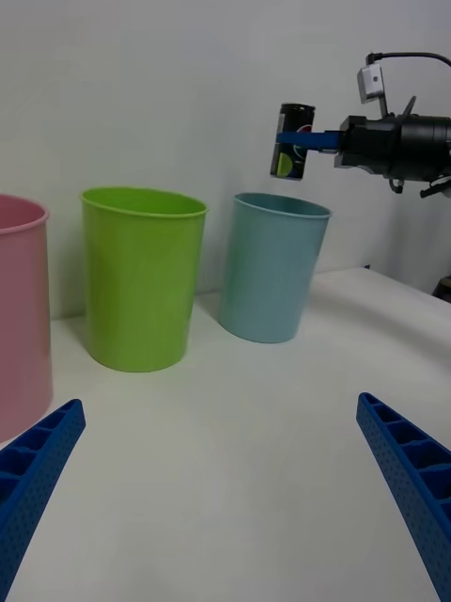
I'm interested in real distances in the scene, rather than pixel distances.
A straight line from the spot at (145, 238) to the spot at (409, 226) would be 96.4 centimetres long.
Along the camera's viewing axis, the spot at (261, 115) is 61.7 centimetres out.
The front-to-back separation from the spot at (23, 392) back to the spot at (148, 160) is 18.9 centimetres.
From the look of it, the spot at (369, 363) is 56.7 centimetres from the camera.
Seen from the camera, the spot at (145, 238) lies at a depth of 39.0 centimetres.
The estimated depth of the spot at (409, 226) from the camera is 109.7 centimetres.
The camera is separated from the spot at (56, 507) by 30.3 centimetres.
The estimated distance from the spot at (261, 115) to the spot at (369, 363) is 44.2 centimetres.
